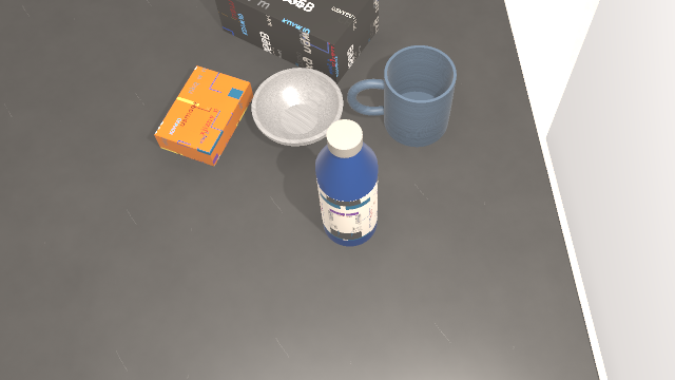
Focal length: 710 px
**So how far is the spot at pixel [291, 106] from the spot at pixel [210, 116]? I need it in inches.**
4 inches

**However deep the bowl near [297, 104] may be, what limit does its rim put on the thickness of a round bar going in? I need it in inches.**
4 inches

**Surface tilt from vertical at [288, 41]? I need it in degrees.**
0°

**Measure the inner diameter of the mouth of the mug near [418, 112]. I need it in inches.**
3 inches

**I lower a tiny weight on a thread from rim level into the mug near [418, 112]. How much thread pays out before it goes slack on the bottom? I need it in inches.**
3 inches

